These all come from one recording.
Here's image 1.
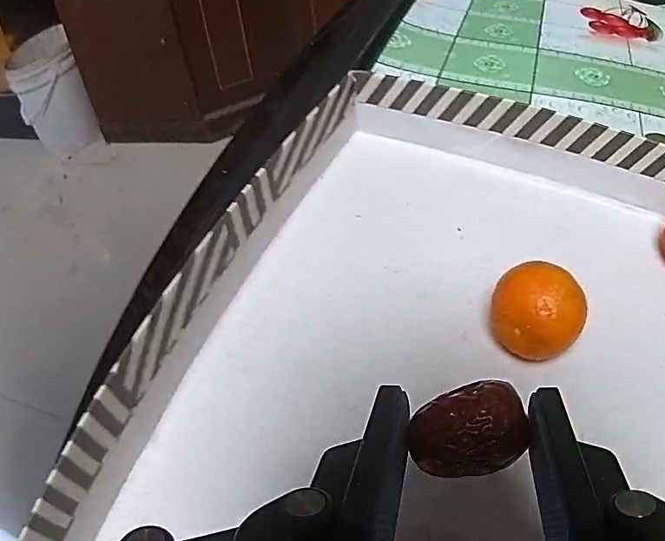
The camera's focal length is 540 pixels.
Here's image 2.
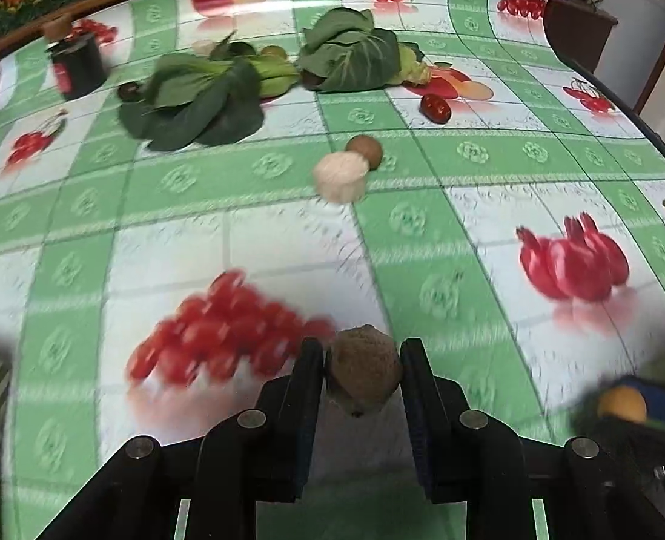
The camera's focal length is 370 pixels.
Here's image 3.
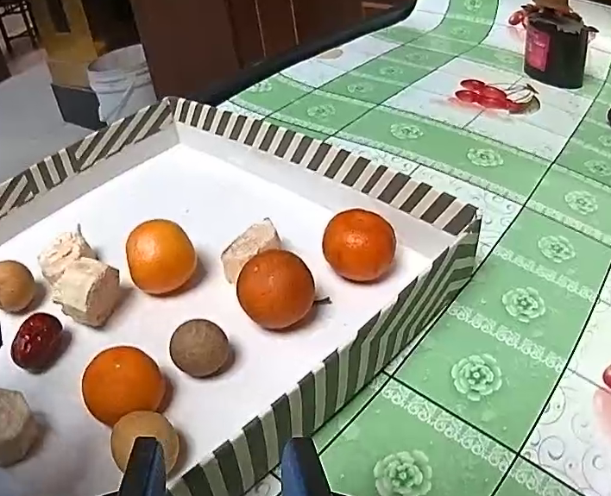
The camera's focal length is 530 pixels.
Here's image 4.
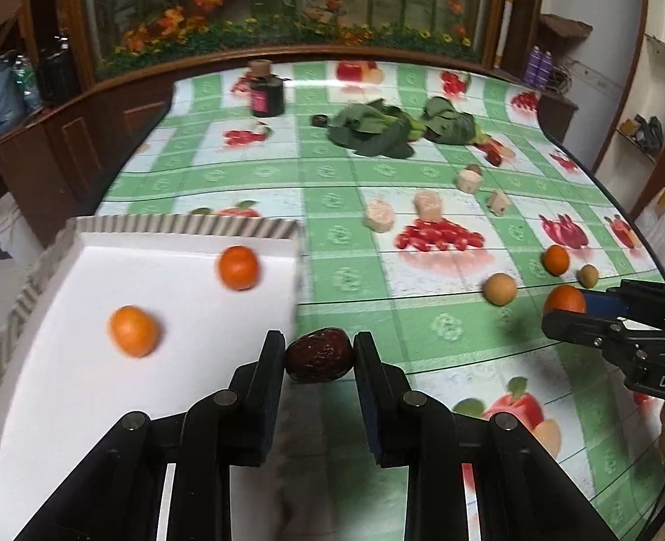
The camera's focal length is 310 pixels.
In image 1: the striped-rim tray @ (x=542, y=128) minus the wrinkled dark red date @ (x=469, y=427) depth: 0.121 m
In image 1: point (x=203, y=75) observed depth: 1.408 m
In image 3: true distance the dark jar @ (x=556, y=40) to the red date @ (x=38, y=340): 0.440 m
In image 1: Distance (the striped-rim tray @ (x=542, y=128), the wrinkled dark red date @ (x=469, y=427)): 0.172 m
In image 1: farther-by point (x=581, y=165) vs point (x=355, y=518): 0.149 m
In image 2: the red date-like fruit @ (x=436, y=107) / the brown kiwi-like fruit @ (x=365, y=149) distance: 0.088 m
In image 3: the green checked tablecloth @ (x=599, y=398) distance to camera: 0.185 m
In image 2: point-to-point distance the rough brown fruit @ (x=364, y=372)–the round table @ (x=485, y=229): 0.130 m
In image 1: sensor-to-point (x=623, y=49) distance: 0.324 m
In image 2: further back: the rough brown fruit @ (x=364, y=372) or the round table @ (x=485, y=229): the round table
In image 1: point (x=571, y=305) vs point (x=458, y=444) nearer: point (x=458, y=444)
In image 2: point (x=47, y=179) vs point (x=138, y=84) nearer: point (x=47, y=179)
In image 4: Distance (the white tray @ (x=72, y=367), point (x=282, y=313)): 0.169 m
